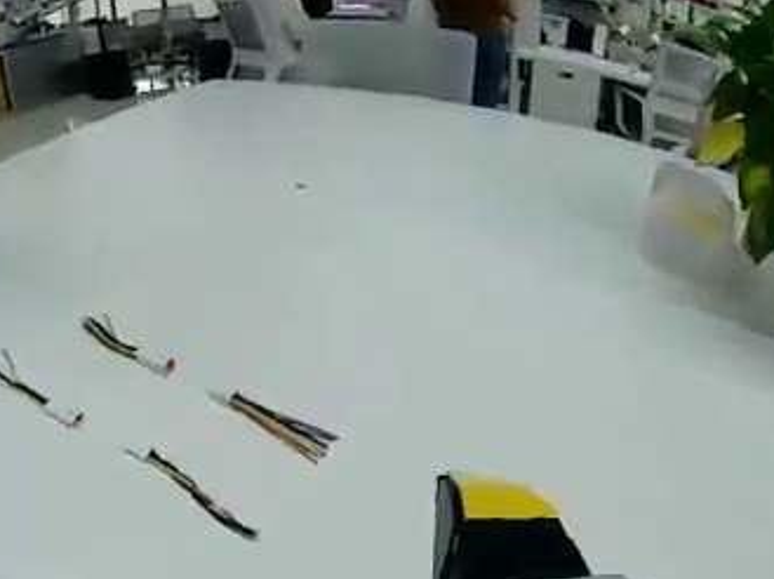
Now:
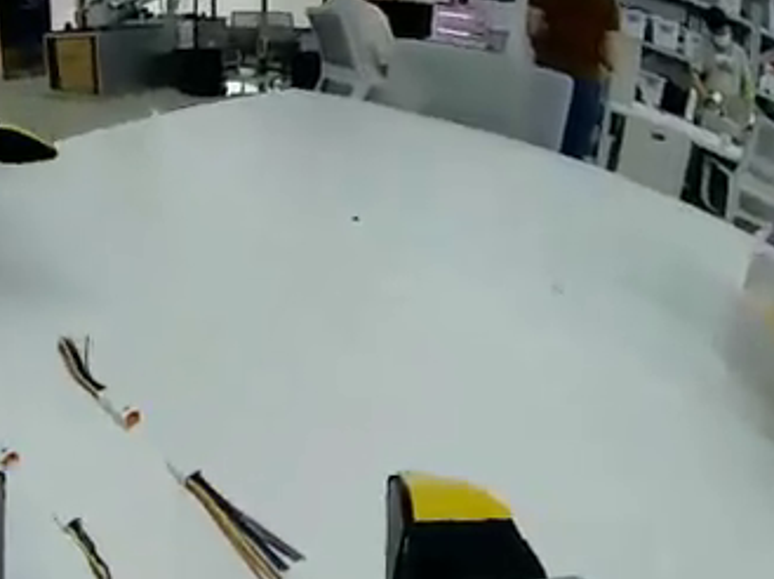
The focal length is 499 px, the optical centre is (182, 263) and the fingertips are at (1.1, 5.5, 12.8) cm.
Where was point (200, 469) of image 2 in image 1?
[237, 390]
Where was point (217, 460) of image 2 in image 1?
[247, 382]
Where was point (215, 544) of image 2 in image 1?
[266, 443]
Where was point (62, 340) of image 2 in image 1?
[86, 319]
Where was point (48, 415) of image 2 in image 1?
[95, 379]
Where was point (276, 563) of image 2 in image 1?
[320, 445]
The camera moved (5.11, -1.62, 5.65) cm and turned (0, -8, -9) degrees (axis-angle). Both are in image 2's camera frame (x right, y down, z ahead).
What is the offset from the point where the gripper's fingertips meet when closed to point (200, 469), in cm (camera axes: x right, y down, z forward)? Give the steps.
Match in image 1: (237, 390)
Lens distortion: small
Corrected for the turn = (237, 390) rotated by (0, 8, 9) degrees = (287, 406)
Parallax in x = 287 − 200 = 87 px
Pixels from centre = 287 − 182 = 105 px
Depth = (focal length × move right − pixels from centre × move ahead) ÷ parallax = (499 × 5.11 − 105 × 5.65) ÷ 87 = (2549.89 − 593.25) ÷ 87 = 1956.64 ÷ 87 = 22.5 cm
Right of the camera ≈ 0.8 cm
Down from the camera ≈ 9.9 cm
From the fingertips = (right, down, depth) − fingertips = (0.8, 9.9, 22.5) − (1.1, 5.5, 12.8) = (-0.3, 4.4, 9.7) cm
Between the fingers? no
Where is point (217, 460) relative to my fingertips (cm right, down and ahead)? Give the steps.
Match in image 1: (247, 382)
Lens distortion: small
Corrected for the turn = (247, 382) rotated by (0, 8, 9) degrees = (299, 400)
Parallax in x = 299 − 217 = 82 px
Pixels from centre = 299 − 182 = 117 px
Depth = (focal length × move right − pixels from centre × move ahead) ÷ parallax = (499 × 5.11 − 117 × 5.65) ÷ 82 = (2549.89 − 661.05) ÷ 82 = 1888.84 ÷ 82 = 23.0 cm
Right of the camera ≈ 1.7 cm
Down from the camera ≈ 9.6 cm
From the fingertips = (right, down, depth) − fingertips = (1.7, 9.6, 23.0) − (1.1, 5.5, 12.8) = (0.6, 4.1, 10.2) cm
Between the fingers? no
